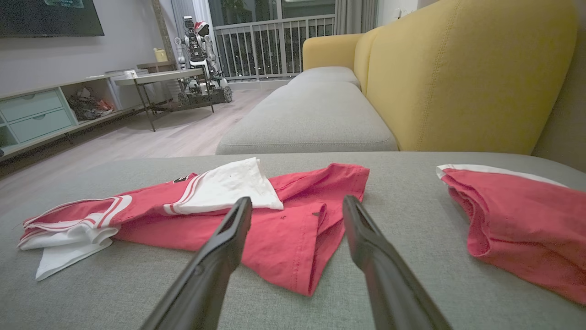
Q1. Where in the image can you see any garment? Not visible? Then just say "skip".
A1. (284, 229)

